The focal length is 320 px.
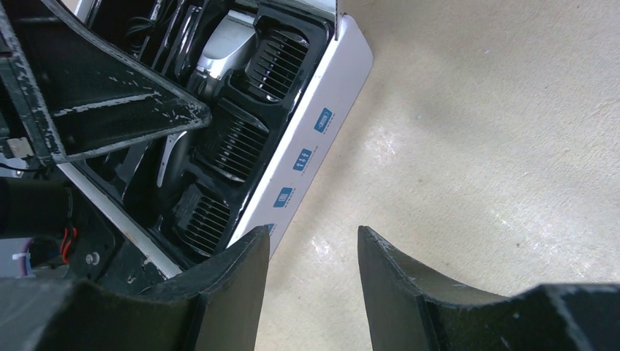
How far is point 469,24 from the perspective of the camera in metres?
0.210

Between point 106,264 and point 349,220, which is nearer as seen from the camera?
point 349,220

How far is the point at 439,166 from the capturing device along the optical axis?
0.689 feet

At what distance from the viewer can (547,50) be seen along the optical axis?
190 mm

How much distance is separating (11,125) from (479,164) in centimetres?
25.0

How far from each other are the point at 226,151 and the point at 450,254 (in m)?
0.164

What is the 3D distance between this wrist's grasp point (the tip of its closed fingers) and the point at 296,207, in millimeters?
97

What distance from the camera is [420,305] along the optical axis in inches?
2.41

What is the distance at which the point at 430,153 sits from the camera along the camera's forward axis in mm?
213

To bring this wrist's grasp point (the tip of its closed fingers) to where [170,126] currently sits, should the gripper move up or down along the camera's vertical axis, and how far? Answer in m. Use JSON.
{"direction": "up", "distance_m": 0.058}

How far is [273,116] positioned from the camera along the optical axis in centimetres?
20.3

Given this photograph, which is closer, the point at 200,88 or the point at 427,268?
the point at 427,268

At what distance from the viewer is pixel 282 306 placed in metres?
0.249

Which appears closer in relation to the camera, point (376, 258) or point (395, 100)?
point (376, 258)

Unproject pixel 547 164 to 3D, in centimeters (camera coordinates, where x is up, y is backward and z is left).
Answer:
(0.9, -18.5, -13.7)

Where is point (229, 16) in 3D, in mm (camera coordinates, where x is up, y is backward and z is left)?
(128, -246, 67)

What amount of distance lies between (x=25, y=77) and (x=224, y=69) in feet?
0.388

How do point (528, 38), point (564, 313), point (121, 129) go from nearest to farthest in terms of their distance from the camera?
1. point (564, 313)
2. point (121, 129)
3. point (528, 38)

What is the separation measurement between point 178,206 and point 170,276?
52 mm

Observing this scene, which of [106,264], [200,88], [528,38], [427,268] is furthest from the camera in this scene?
[106,264]

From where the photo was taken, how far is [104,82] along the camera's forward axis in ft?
0.527

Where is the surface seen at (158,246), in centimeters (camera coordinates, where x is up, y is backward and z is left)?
(-5.0, -23.7, 11.9)

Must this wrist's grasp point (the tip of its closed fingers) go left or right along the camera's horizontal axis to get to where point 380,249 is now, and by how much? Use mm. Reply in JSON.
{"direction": "right", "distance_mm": 23}

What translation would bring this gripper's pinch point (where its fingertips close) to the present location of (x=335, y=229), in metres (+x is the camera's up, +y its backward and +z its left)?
(-0.010, -0.088, -0.016)

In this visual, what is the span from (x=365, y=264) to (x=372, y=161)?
117 mm

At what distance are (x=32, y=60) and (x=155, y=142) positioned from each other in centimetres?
11.8

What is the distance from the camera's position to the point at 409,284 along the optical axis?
0.078m
